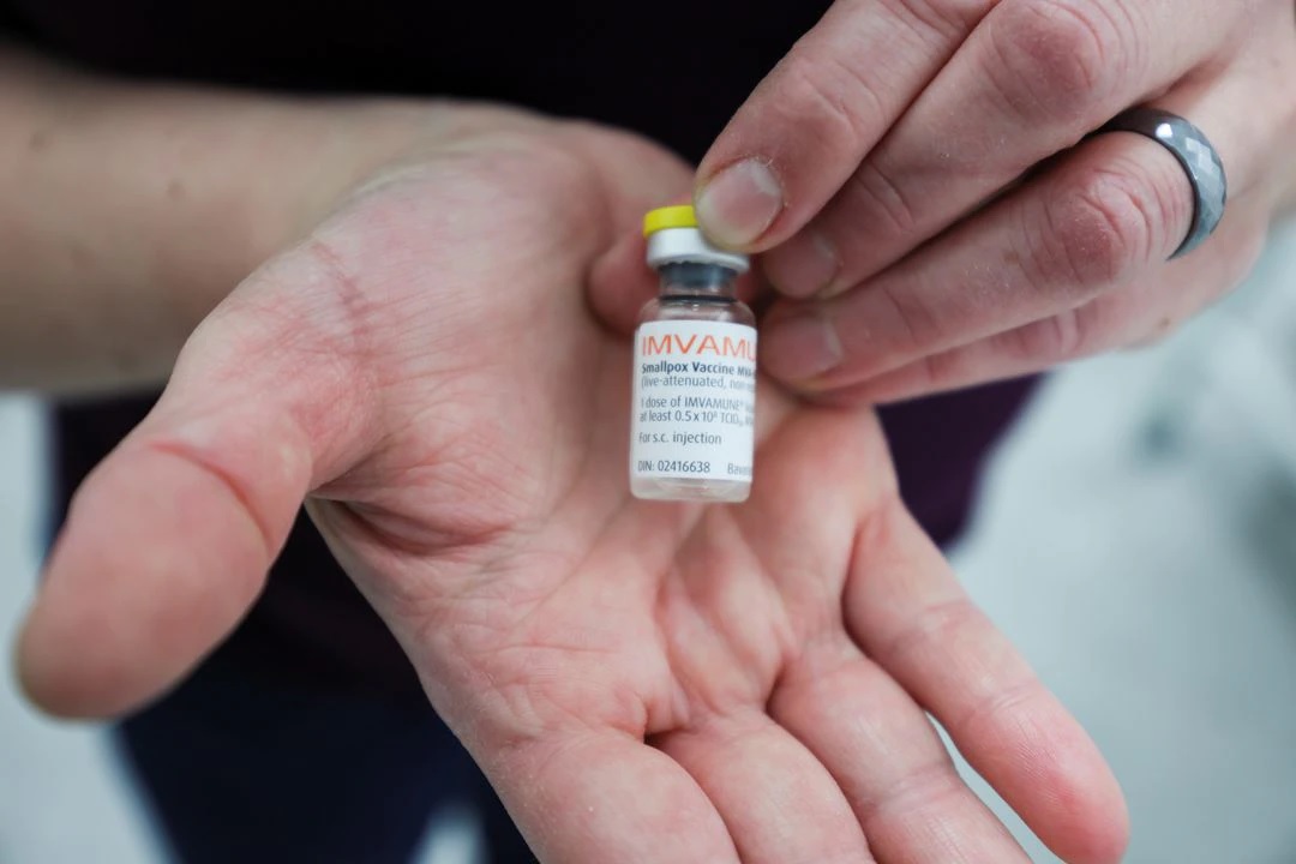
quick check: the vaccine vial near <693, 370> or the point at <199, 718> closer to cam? vaccine vial near <693, 370>
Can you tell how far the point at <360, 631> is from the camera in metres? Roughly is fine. 0.24
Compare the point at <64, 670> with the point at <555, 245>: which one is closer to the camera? point at <64, 670>
